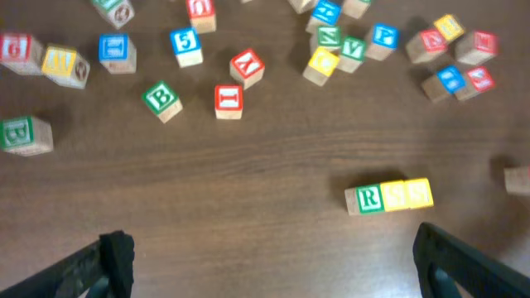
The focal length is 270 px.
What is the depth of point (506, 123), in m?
0.377
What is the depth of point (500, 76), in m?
0.391
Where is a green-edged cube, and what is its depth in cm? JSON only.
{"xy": [161, 98], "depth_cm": 29.3}
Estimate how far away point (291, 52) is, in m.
0.356
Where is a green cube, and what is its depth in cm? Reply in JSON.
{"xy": [368, 194], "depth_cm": 29.9}
